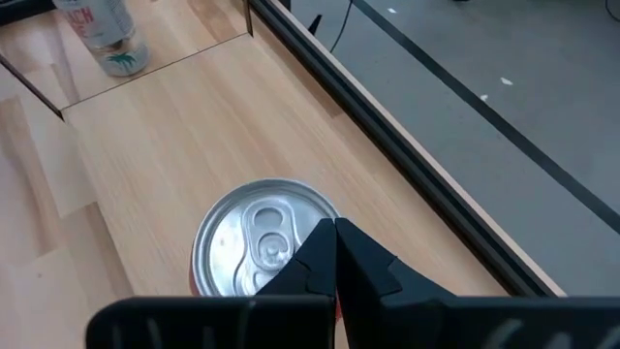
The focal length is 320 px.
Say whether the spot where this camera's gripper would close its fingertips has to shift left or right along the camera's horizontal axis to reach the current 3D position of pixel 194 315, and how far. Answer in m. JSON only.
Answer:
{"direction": "left", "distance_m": 0.023}

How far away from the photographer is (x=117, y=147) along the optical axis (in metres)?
0.27

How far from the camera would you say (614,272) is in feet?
3.73

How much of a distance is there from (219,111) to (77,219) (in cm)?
16.4

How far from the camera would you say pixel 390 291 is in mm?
59

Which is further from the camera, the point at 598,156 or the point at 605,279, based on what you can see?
the point at 598,156

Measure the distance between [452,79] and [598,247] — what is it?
92.7 cm

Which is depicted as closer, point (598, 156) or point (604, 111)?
point (598, 156)

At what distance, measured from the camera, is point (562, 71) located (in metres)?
1.61

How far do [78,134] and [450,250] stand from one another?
34.4 centimetres

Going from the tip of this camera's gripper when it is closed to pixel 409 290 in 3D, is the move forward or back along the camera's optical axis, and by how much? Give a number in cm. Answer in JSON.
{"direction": "back", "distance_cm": 5.0}

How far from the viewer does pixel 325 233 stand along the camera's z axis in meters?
0.09

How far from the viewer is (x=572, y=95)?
5.055 feet

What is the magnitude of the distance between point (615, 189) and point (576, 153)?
0.20m

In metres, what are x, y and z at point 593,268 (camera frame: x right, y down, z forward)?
(1.048, 0.337, 1.141)

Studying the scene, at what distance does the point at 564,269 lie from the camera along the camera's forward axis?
3.721ft

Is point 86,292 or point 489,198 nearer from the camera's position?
point 86,292

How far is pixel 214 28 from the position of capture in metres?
0.41

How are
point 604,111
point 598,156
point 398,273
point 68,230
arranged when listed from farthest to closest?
1. point 604,111
2. point 598,156
3. point 68,230
4. point 398,273

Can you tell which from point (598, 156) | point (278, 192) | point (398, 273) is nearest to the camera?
point (398, 273)

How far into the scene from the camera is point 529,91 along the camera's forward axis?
60.45 inches

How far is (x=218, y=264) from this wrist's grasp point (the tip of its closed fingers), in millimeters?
46

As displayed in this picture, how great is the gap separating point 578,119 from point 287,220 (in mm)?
1892

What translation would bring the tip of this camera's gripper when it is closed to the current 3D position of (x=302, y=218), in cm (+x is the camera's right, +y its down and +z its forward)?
(-1.3, -0.2, 1.4)

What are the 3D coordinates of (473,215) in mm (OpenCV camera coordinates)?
(146, 35, 276)

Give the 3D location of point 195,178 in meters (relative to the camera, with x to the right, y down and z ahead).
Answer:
(-0.093, 0.002, 0.256)

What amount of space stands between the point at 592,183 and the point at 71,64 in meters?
1.77
